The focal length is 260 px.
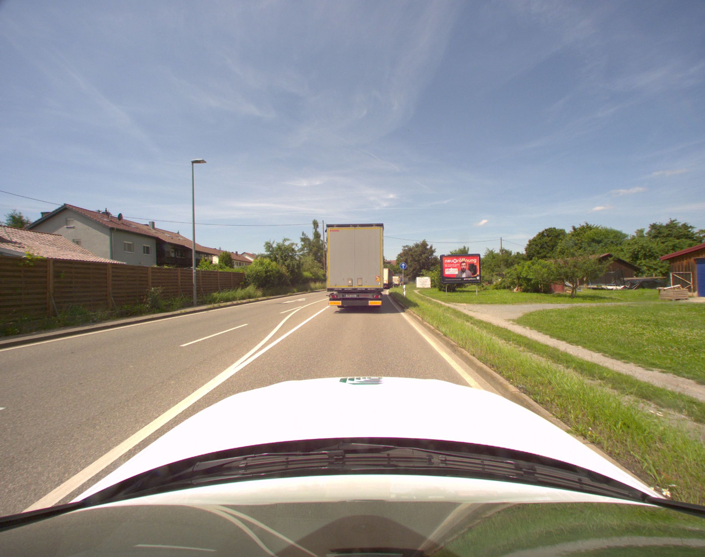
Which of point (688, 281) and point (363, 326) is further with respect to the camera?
point (688, 281)

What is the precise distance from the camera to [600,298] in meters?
21.5

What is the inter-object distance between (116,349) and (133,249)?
34773 millimetres

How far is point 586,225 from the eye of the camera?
5085 cm

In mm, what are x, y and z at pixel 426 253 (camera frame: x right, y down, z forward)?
(12523, -4190, 48067)

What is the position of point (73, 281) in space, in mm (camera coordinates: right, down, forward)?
(-9625, 146, 8923)

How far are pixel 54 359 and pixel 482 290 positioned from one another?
1400 inches

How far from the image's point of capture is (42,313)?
8.05 metres

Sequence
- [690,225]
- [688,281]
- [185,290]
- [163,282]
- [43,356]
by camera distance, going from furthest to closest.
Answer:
[690,225]
[688,281]
[185,290]
[163,282]
[43,356]

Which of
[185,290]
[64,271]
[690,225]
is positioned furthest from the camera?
[690,225]

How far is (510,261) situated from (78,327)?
66.6m

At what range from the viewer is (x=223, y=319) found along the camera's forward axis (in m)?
10.5

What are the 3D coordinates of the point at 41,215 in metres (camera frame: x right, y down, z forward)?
(-35.98, -6.92, 30.07)

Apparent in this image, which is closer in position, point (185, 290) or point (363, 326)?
point (363, 326)

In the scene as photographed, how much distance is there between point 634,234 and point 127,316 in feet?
209

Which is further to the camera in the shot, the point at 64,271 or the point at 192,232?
the point at 192,232

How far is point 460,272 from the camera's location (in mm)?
25780

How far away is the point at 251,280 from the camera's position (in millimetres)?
21659

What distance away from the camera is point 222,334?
7.60m

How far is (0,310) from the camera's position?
23.4ft

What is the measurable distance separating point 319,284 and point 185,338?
3196cm

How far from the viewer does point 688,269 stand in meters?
22.8

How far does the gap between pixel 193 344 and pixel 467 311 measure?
13.4m
